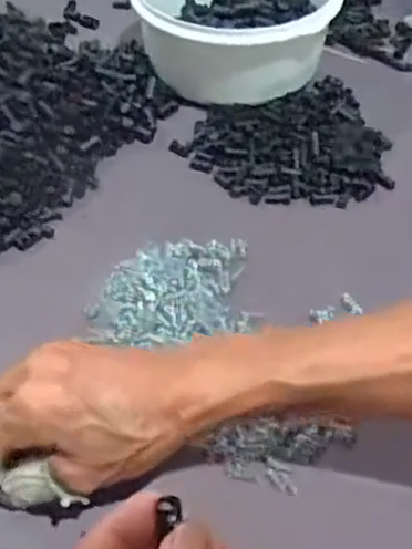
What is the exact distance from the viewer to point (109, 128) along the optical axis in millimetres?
564

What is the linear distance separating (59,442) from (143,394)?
43mm

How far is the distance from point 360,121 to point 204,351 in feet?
0.987

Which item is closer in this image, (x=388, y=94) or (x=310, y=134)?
(x=310, y=134)

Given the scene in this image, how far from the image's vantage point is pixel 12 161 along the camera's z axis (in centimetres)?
51.5

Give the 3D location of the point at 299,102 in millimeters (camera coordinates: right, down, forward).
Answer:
(73, -137, 596)

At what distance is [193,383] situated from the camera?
33.9 cm

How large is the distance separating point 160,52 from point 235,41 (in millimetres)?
72

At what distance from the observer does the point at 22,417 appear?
329 millimetres

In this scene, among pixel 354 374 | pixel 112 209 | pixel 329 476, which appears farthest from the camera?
pixel 112 209

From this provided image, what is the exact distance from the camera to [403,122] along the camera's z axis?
0.595 m

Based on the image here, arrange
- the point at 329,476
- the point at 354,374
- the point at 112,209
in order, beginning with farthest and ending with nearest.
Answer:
the point at 112,209 → the point at 329,476 → the point at 354,374

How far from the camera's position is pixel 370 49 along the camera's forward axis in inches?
26.35

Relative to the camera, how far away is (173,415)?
0.335 meters

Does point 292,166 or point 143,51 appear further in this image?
point 143,51

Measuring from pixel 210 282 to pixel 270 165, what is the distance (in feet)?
0.383

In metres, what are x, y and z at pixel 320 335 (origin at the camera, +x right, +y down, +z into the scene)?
(0.050, 0.027, 0.335)

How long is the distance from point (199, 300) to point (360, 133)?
20.2 cm

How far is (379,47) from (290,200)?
22.3 cm

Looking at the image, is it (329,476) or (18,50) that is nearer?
(329,476)

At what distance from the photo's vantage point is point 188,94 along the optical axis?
0.600 m

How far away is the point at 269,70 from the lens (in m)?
0.579

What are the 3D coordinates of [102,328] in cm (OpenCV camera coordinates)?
(-6.2, 3.2, 44.9)
